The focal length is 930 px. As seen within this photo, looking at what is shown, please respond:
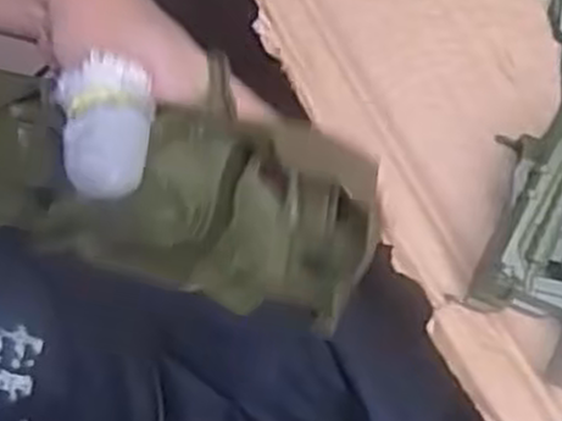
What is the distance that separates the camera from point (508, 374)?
1.092 feet

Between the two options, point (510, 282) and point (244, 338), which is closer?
point (510, 282)

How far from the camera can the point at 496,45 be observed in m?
0.356

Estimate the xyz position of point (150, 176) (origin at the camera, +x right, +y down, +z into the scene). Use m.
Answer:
(-0.044, -0.011, 0.312)

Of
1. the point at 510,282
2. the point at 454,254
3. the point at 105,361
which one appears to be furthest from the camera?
the point at 105,361

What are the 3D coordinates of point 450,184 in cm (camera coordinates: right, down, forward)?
(6.4, -1.0, 35.0)

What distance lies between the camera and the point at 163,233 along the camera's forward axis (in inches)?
12.76

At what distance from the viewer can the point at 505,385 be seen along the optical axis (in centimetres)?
33.2

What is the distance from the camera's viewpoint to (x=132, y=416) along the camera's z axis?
0.438 meters

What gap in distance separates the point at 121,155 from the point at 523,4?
0.573 ft

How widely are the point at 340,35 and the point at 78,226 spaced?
0.399ft

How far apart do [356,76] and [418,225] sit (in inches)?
2.41

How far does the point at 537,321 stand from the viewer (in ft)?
1.103

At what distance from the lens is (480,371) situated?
13.12 inches

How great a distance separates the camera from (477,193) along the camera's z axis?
349mm

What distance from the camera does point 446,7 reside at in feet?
1.182

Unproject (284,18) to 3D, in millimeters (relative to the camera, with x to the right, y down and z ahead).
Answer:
(1, -74, 365)

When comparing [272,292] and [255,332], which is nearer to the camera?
[272,292]

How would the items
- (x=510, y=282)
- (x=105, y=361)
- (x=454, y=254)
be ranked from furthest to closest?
(x=105, y=361) → (x=454, y=254) → (x=510, y=282)

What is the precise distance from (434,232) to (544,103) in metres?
0.065

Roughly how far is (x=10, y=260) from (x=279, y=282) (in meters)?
0.138

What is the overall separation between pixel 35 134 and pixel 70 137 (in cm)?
7.6

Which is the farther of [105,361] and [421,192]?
[105,361]
